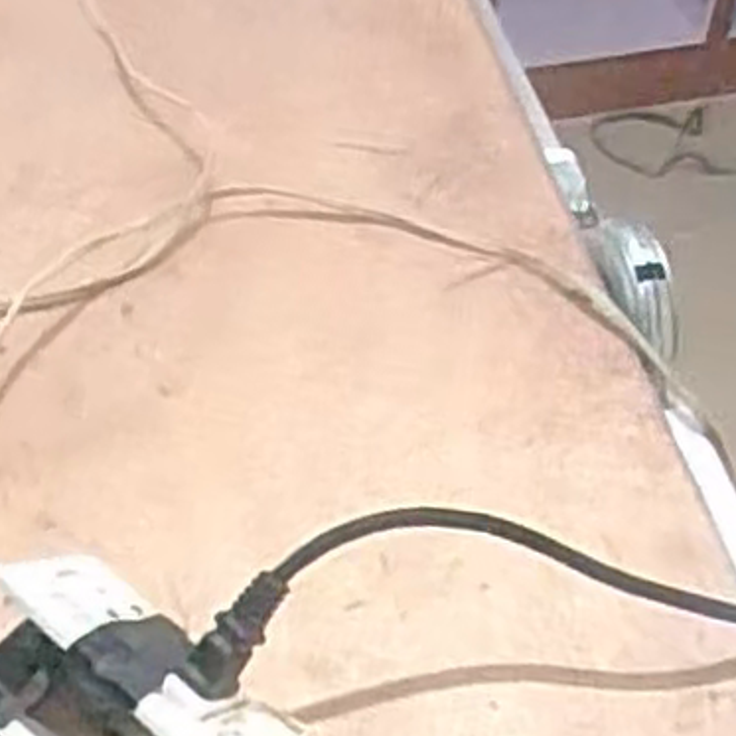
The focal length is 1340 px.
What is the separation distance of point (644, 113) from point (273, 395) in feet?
5.20

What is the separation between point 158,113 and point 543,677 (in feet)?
1.19

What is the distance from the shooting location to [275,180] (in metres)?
0.68

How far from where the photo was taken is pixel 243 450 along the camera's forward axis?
1.932ft

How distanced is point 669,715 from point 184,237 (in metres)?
0.31

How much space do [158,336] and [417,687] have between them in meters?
0.20

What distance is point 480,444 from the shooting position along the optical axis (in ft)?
1.93

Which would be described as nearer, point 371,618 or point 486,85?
point 371,618

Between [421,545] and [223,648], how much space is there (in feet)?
0.37

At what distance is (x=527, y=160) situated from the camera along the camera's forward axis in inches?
27.69

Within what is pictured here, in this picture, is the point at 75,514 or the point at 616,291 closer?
the point at 75,514

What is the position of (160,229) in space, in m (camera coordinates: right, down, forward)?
(-0.102, -0.068, 0.652)

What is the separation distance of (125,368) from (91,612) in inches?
6.22

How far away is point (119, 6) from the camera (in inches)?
30.19

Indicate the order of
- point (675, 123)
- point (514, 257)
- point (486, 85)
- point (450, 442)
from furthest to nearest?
point (675, 123)
point (486, 85)
point (514, 257)
point (450, 442)

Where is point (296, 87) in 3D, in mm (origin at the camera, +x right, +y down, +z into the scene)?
(-39, -154, 728)

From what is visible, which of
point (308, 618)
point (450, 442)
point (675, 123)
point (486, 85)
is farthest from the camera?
point (675, 123)

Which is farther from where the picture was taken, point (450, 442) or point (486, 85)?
point (486, 85)

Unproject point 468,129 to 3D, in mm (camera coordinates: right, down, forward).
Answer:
(54, -128, 716)

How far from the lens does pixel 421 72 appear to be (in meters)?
0.74

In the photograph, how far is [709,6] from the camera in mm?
2160

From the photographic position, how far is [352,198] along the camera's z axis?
67.8 centimetres

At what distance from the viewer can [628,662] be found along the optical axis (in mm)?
526
